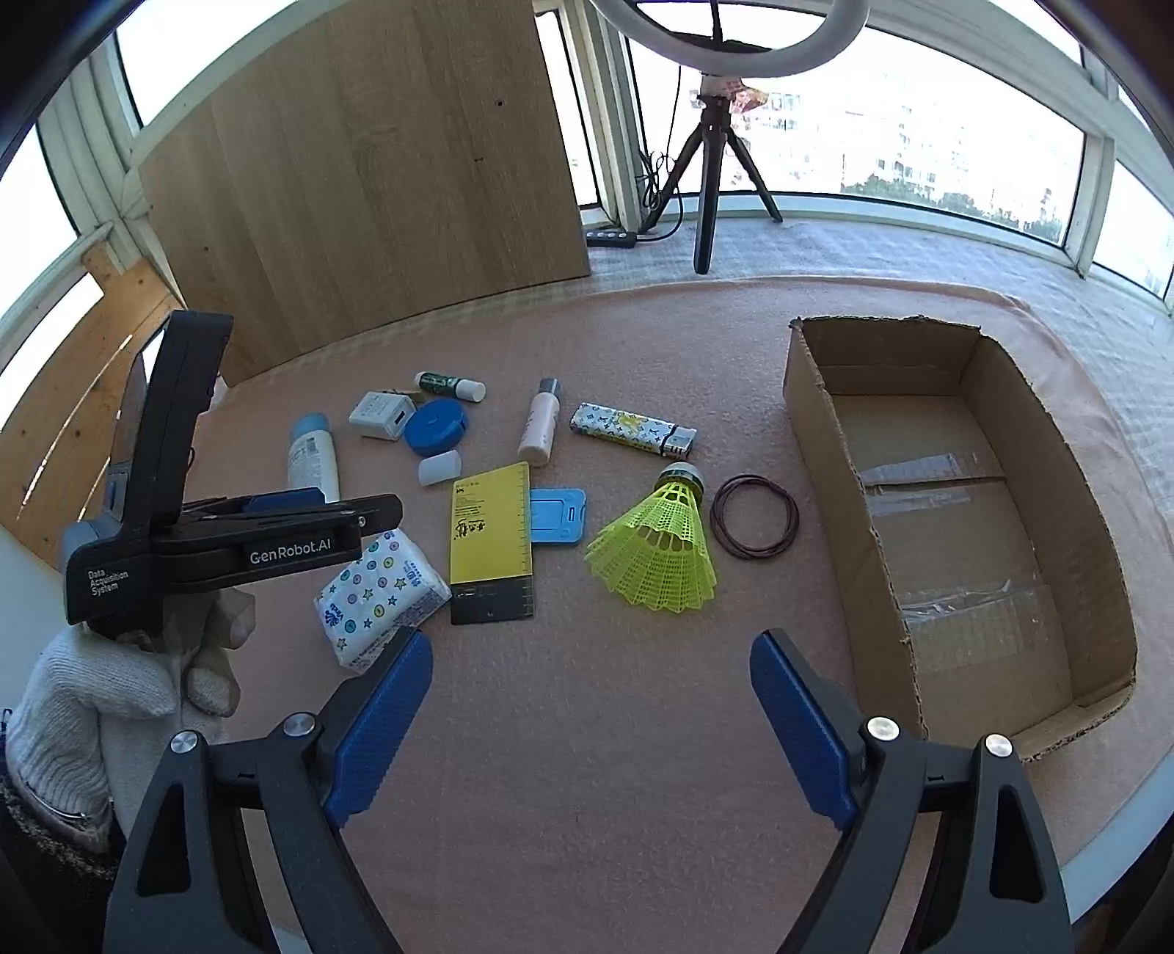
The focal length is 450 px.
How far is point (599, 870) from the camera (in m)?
0.159
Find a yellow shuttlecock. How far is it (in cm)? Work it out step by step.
Location: (650, 555)
Edges: (632, 508), (713, 592)
Size in pixels = √((713 − 632)² + (592 − 508)²) = 117 px
Physical size ≈ 5.4 cm
Distance = focal length × physical size / size in pixels = 450 × 5.4 / 117 = 20.8 cm
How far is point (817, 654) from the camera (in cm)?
19.6
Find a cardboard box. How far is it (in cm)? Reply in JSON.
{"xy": [915, 492], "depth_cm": 22.5}
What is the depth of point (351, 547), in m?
0.157
